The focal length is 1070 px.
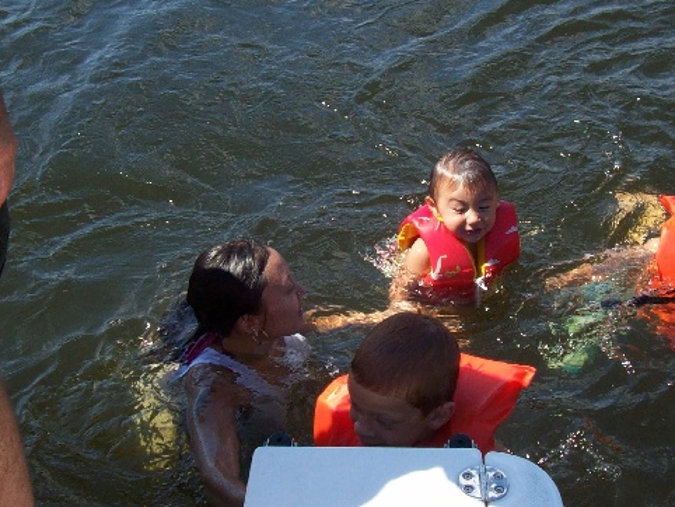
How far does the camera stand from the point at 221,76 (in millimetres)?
6291

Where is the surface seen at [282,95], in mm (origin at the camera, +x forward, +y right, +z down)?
(6088, -314, -895)

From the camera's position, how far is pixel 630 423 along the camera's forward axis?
406 cm

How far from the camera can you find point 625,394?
4215 mm

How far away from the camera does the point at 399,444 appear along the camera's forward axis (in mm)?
3167

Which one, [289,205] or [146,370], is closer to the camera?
[146,370]

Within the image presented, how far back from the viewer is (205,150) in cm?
575

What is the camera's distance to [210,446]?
3650 millimetres

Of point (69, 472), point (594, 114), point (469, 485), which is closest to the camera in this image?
point (469, 485)

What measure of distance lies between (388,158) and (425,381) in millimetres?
2625

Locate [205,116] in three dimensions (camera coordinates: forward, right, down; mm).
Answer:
(5977, -736, -760)

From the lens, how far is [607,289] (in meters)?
4.79

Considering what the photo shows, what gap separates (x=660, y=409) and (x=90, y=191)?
3.02 m

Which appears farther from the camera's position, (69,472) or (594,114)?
(594,114)

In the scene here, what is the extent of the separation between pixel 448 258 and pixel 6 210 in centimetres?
241

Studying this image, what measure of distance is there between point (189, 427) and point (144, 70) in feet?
10.4

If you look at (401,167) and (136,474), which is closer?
(136,474)

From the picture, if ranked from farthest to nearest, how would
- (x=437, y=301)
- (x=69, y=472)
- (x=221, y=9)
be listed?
(x=221, y=9) → (x=437, y=301) → (x=69, y=472)

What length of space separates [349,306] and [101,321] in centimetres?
110

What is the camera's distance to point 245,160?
5.69 m

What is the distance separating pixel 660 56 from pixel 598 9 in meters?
0.65

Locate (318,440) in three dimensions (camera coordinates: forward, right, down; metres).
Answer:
(3.47, -0.06, 0.60)

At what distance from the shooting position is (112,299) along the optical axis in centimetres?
485
